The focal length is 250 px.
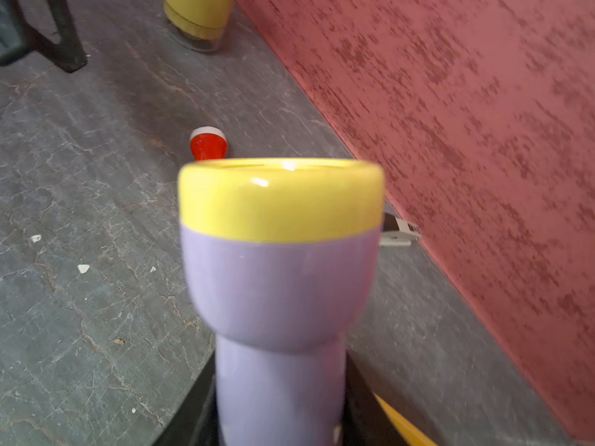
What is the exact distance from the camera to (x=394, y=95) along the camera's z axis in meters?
0.465

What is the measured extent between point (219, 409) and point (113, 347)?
20.3cm

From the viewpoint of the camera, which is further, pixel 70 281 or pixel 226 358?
pixel 70 281

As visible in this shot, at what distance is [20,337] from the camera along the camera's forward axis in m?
0.180

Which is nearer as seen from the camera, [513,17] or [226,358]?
[226,358]

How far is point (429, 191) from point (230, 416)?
50.7 centimetres

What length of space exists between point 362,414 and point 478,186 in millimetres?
472

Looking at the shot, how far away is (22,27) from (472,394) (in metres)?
0.559

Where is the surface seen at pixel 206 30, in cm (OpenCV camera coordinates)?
(-15.6, -30.6, 40.9)

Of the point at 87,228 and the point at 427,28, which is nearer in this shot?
the point at 87,228

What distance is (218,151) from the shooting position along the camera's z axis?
0.310 meters

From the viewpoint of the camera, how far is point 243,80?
463 millimetres

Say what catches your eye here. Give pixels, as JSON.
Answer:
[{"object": "lilac flashlight", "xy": [281, 294]}]

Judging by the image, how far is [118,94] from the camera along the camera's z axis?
31.6 cm

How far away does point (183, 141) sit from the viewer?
0.337 metres

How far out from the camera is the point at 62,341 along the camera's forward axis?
0.192 m

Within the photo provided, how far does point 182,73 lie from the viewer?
1.288 feet

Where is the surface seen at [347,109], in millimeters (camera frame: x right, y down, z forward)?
(102, -222, 532)
